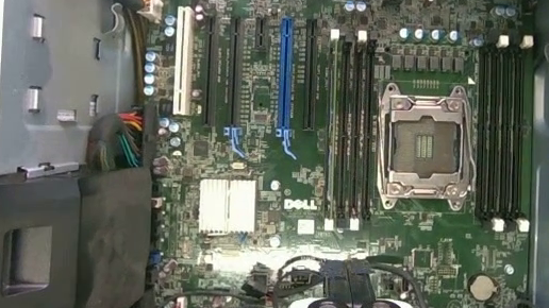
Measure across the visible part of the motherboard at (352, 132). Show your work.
Real span ≈ 30.6 cm
Edge pixels: (160, 129), (530, 136)
Span in the image = √((530 - 160)² + (136 - 129)²) = 370 px
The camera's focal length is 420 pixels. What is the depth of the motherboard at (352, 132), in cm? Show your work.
Distance from the camera = focal length · real span / span in the image = 420 · 30.6 / 370 = 34.7 cm
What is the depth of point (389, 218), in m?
0.346
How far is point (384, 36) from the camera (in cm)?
35.0
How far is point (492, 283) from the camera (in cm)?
34.4
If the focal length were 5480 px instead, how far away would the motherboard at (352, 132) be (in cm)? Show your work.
Distance from the camera = focal length · real span / span in the image = 5480 · 30.6 / 370 = 453.2 cm
